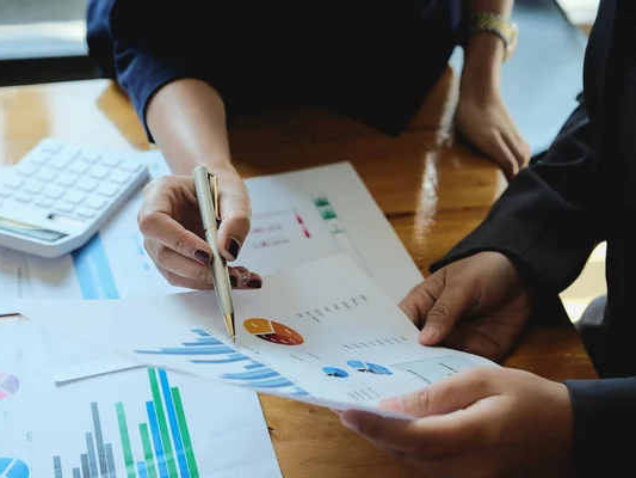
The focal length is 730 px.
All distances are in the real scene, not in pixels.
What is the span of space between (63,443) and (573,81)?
0.89m

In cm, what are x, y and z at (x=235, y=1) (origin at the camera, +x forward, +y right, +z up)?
(86, -10, 28)

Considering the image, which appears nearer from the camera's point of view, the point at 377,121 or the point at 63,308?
the point at 63,308

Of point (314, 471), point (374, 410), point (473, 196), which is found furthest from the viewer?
point (473, 196)

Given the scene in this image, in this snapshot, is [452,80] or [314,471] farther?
[452,80]

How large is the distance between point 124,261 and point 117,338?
22 centimetres

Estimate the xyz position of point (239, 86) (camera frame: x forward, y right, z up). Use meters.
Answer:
(0.94, -0.10, 0.20)

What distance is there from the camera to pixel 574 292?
1430mm

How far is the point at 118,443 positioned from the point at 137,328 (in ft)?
0.31

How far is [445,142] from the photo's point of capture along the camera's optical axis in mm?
937

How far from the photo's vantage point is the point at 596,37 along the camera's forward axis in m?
0.70

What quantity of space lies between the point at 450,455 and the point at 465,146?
1.69 feet

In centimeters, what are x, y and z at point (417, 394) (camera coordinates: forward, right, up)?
(51, 7, -11)

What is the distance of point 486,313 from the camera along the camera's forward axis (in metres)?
0.71

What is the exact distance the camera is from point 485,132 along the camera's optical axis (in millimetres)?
914

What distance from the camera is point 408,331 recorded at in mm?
646

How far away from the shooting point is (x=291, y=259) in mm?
749

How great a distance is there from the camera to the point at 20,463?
539 mm

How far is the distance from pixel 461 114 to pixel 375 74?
0.12m

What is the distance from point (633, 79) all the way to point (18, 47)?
3.66ft

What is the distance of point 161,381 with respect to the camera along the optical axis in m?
0.61

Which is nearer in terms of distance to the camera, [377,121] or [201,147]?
[201,147]

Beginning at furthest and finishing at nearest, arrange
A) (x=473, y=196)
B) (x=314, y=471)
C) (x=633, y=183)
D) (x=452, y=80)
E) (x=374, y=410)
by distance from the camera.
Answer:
(x=452, y=80) > (x=473, y=196) > (x=633, y=183) > (x=314, y=471) > (x=374, y=410)
